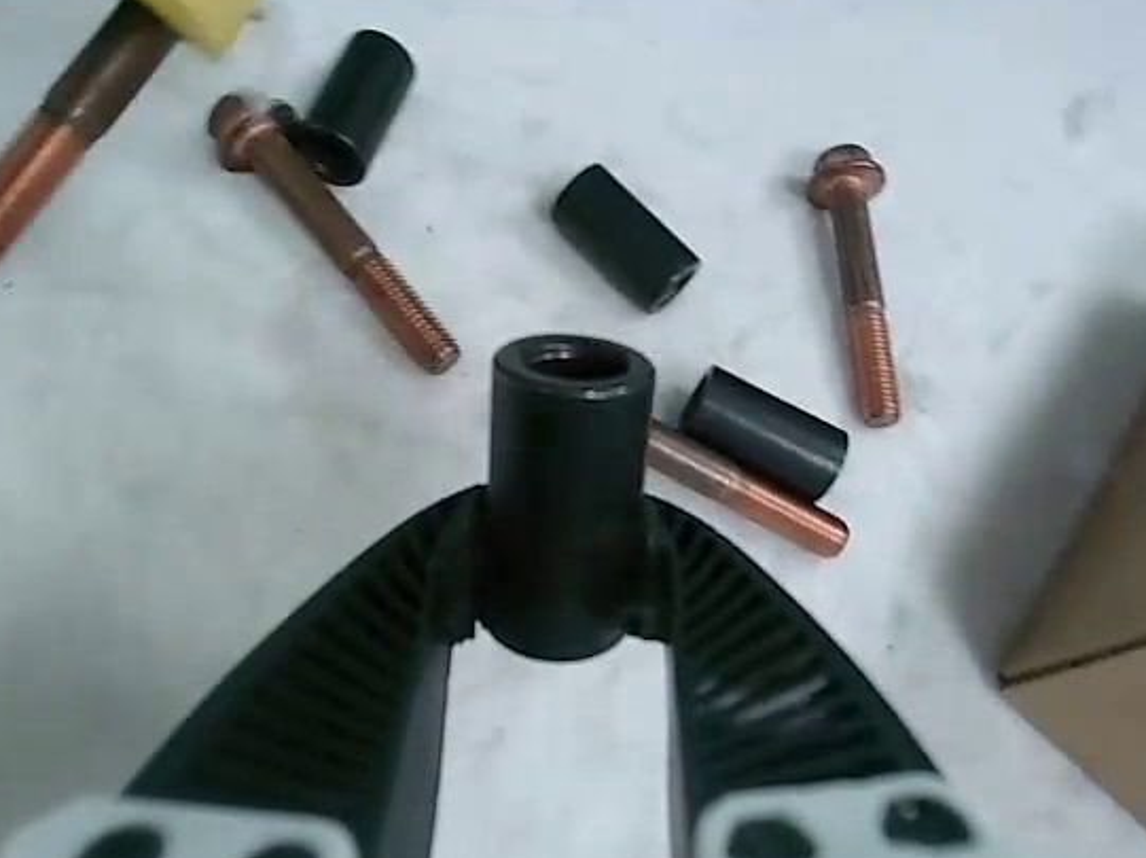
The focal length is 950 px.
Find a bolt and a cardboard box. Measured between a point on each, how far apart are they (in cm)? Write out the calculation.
Bolt: pixel (246, 132), depth ≈ 20.6 cm
Cardboard box: pixel (1136, 662), depth ≈ 16.9 cm
Offset across the image ≈ 20.0 cm
Depth offset = 20.6 - 16.9 = 3.7 cm
Distance = √(offset across the image² + depth offset²) = √(20.0² + 3.7²) = 20.3 cm
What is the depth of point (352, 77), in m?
0.218
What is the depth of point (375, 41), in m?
0.225
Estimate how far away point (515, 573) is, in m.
0.119
